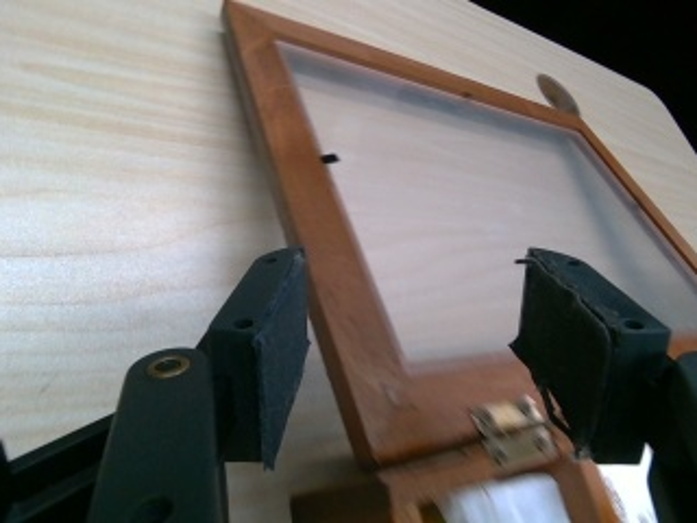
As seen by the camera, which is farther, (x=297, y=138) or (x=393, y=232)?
(x=393, y=232)

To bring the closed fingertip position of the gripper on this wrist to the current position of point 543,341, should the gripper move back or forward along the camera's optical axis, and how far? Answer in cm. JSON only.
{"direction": "back", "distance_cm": 2.3}

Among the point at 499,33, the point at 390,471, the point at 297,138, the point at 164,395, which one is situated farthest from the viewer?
the point at 499,33

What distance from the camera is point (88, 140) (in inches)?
6.22

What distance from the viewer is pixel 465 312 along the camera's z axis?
20.4cm

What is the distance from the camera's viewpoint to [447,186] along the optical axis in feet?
0.795

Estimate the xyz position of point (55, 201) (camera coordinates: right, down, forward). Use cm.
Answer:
(-8.6, -1.8, 14.4)

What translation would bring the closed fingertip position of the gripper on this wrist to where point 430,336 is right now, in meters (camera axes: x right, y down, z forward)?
(0.016, 0.022, 0.074)

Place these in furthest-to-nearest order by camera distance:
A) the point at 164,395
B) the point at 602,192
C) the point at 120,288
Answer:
the point at 602,192, the point at 120,288, the point at 164,395

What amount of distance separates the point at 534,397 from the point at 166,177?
13.8 cm

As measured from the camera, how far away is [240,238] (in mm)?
168

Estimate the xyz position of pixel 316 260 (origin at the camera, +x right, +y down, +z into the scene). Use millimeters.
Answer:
(-8, 0, 130)

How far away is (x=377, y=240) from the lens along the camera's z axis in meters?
0.199

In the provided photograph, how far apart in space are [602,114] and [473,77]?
17.0 centimetres

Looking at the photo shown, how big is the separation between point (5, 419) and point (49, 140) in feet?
0.276

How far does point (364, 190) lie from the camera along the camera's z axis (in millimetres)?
210

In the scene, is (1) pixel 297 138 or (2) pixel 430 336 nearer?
(1) pixel 297 138

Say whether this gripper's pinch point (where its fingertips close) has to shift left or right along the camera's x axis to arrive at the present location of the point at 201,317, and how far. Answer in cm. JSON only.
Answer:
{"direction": "left", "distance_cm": 6.1}

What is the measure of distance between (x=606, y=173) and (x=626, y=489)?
21.7 centimetres

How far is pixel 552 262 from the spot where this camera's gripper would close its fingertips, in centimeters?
3.3

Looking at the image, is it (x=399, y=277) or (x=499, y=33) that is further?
(x=499, y=33)

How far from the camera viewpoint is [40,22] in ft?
0.560

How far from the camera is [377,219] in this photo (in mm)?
206

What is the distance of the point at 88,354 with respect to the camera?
0.128 metres

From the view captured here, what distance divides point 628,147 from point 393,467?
41.2cm

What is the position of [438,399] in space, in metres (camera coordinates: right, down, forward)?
(0.023, 0.035, 0.117)

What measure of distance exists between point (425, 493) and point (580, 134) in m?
0.295
